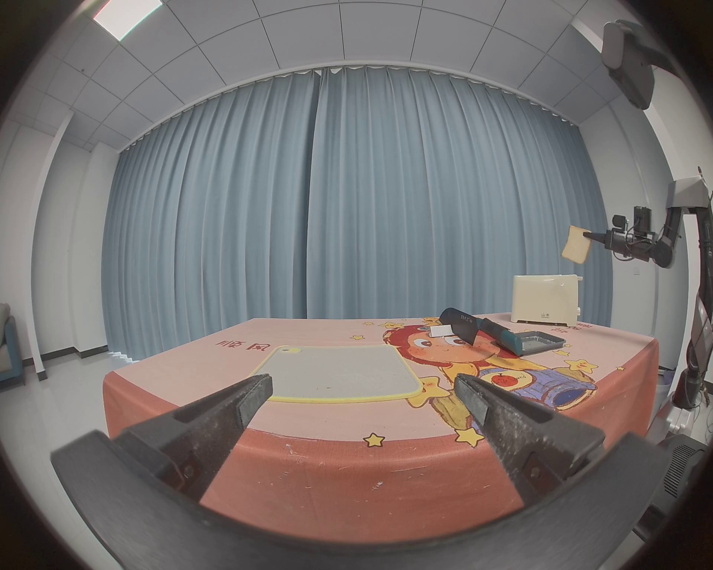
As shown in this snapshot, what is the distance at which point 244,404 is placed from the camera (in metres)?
0.072

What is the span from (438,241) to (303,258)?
0.872 meters

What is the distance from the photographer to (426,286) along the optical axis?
1194mm

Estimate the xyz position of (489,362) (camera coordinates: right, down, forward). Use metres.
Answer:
(0.238, 0.141, 0.290)

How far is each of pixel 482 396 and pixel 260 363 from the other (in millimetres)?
345

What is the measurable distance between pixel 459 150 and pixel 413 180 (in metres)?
0.484

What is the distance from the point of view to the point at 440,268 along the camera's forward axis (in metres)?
1.189

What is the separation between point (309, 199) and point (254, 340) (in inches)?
38.84

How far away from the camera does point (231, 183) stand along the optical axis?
1.210m

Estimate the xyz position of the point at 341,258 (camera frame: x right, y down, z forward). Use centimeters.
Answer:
(-8.9, -15.0, 118.8)

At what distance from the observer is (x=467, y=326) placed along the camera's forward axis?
0.403m

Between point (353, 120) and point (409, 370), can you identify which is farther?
point (353, 120)

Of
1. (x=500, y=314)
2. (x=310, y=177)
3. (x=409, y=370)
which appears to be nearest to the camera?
(x=409, y=370)

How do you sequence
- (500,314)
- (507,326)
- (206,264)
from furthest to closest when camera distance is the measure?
(206,264), (500,314), (507,326)

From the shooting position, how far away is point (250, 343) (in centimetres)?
42.0

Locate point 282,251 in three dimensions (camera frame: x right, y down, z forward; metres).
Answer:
(-0.482, -0.204, 1.203)

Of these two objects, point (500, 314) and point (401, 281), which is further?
point (401, 281)

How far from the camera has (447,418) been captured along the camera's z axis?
0.561ft

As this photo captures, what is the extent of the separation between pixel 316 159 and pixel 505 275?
155.4cm

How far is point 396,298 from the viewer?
1.203 metres

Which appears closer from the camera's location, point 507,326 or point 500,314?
point 507,326

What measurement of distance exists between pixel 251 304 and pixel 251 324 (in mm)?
716

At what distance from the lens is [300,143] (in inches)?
46.72
